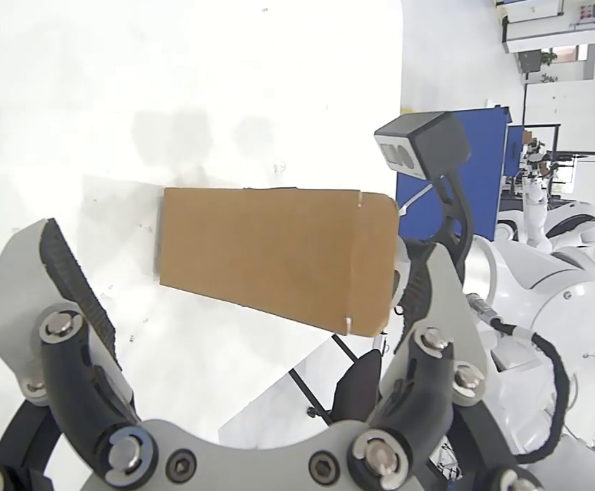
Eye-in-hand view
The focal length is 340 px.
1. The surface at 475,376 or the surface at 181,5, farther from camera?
The surface at 181,5.
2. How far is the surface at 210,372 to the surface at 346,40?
About 47.7 cm.
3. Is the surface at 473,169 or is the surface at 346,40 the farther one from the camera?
The surface at 473,169.
